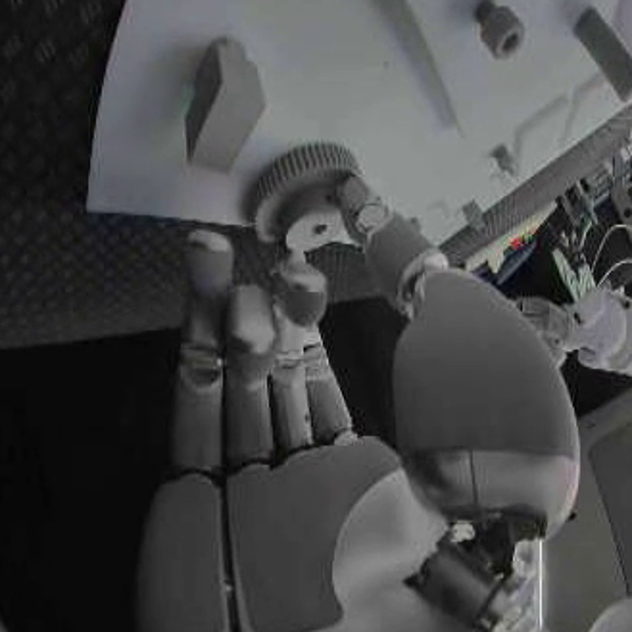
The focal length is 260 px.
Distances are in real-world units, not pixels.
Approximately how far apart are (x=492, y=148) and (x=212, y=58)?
0.663ft

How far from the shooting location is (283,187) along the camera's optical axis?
105mm

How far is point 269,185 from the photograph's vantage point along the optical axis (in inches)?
4.14

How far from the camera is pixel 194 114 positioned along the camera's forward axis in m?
0.05

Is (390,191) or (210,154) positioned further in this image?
(390,191)

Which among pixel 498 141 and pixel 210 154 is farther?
pixel 498 141

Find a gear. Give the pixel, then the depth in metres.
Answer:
(298, 189), 0.109 metres

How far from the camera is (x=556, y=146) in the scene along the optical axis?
0.557 feet

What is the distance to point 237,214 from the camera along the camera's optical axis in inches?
4.90

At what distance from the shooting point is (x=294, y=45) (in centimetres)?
6.1

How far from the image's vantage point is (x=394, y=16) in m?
0.06

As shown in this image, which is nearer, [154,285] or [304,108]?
[304,108]

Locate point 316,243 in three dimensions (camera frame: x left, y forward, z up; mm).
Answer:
(0, 138, 32)

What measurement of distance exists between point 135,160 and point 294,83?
58mm

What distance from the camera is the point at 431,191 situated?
0.18 metres

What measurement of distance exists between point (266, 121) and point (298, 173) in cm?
2.4

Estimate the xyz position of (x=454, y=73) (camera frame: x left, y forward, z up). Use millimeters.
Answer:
(-50, 70, 74)
